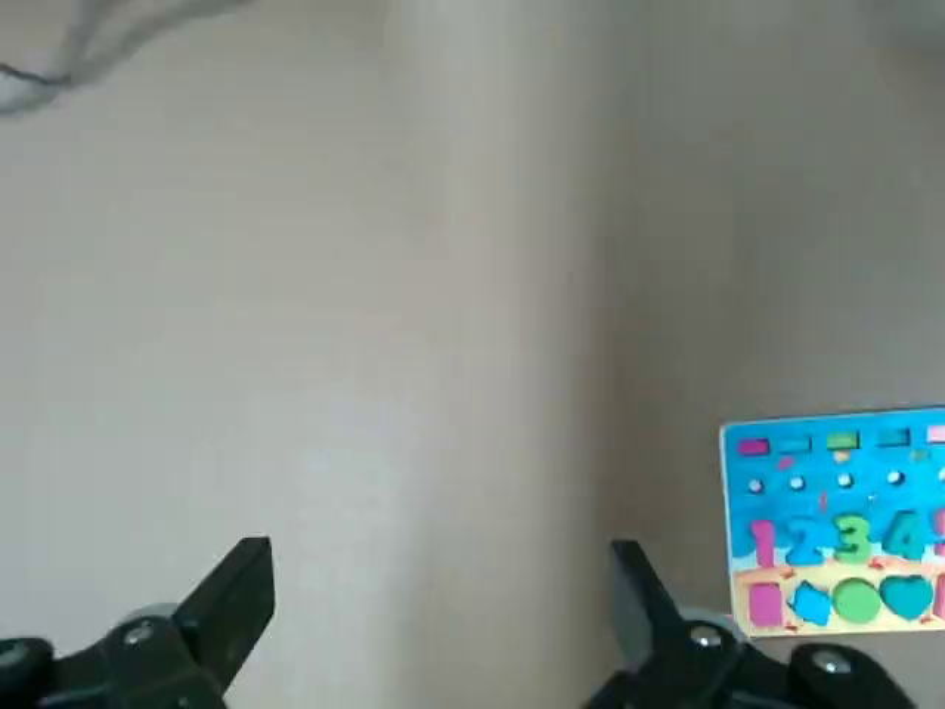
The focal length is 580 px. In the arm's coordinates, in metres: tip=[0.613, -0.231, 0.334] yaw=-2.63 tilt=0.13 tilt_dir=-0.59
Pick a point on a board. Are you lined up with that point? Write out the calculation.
Board: at (834, 525)
Spot straight below the gripper: (495, 419)
Gap right in the image ≈ 0.276 m
Gap up in the image ≈ -0.084 m
Image right, in the arm's axes = (cos(yaw), sin(yaw)) = (cos(-2.63), sin(-2.63)) = (-0.872, -0.490)
Image up, in the arm's axes = (-sin(yaw), cos(yaw)) = (0.490, -0.872)
Move = gap right * image right + gap up * image up = 0.276 * (-0.872, -0.490) + (-0.084) * (0.490, -0.872) = (-0.282, -0.062) m
Goal = tip + move = (0.613, -0.231) + (-0.282, -0.062) = (0.331, -0.293) m
Length of the move = sqrt((-0.282)^2 + (-0.062)^2) = 0.289 m
Lined up (within 0.02 m)? 0.289 >= 0.02, so no
